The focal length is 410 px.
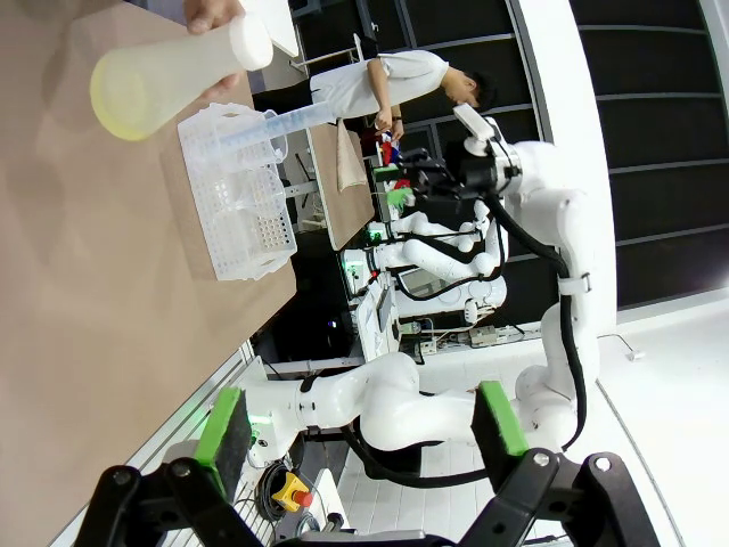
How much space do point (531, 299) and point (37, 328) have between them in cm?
499.8

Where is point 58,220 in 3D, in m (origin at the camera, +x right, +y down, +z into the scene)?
(-0.321, -0.063, 0.347)

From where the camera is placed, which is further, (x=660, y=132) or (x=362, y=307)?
(x=660, y=132)

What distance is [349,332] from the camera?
2919 millimetres

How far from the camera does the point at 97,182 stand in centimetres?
40.8

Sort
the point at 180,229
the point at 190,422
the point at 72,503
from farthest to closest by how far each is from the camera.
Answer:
the point at 190,422
the point at 180,229
the point at 72,503

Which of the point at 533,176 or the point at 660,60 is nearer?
the point at 533,176

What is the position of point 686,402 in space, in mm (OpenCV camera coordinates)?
(2803, 1063, 2684)

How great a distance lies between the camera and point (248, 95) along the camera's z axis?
2.825 ft

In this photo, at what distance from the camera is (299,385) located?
0.849 m

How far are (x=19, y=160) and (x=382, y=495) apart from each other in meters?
3.218

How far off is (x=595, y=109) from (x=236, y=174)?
14.556 feet

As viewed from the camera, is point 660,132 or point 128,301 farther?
point 660,132

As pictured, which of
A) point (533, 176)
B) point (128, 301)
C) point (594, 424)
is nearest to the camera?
point (128, 301)

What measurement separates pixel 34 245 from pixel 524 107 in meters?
4.868

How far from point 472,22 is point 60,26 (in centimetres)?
496.2

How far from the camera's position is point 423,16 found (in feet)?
13.759

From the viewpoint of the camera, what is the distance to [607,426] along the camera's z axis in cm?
287.7

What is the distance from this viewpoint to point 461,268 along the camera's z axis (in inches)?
74.83

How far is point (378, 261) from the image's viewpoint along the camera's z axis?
1.940 m

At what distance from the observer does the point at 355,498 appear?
2937 millimetres

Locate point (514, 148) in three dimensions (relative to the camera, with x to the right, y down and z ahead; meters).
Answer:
(0.248, -0.217, 0.626)

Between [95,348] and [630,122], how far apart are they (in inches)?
199.88
